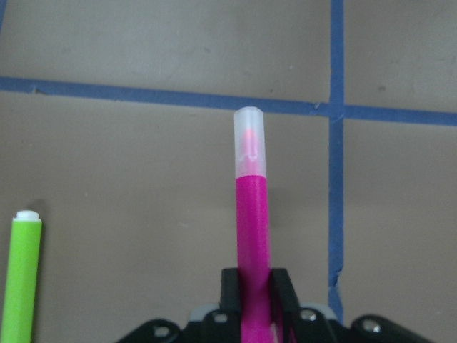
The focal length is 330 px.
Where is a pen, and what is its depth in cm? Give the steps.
Position in the image: (253, 235)
Edge pixels: (237, 225), (268, 224)
Size in pixels = sqrt((268 - 237)^2 + (225 - 224)^2) = 31 px
Actual size: about 1.5 cm
Depth = focal length * actual size / size in pixels = 330 * 1.5 / 31 = 16.0 cm
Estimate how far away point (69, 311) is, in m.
0.20
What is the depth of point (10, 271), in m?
0.19
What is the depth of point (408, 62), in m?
0.24
